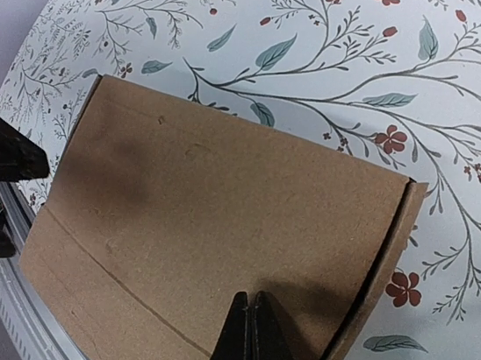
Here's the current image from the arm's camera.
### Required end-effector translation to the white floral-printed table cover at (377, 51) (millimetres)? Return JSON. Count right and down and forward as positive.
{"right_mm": 74, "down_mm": -74, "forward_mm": 100}

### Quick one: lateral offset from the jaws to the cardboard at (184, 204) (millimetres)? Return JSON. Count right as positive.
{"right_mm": -26}

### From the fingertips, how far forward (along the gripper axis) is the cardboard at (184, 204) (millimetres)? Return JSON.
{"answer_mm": 35}

